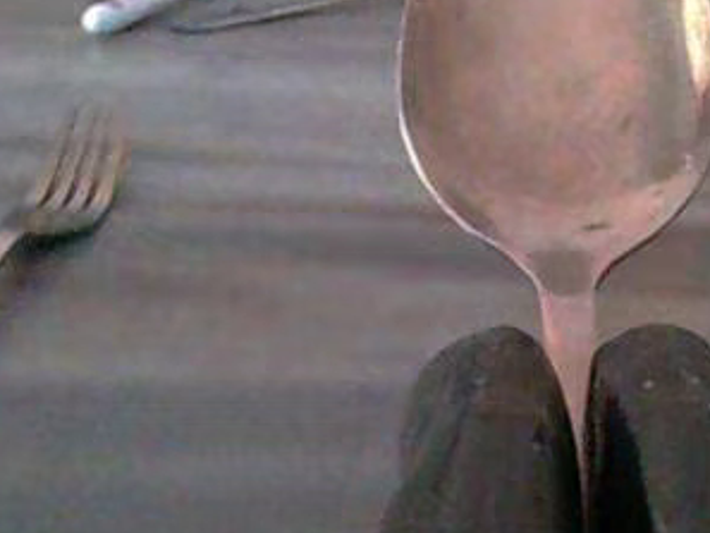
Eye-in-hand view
- nearest pick (the point at (677, 440), the point at (225, 80)): The point at (677, 440).
- the point at (326, 197) depth from viewpoint: 11 inches.
- the point at (285, 142) or the point at (328, 424) nearer camera: The point at (328, 424).
- camera depth of the point at (130, 223): 10 inches.
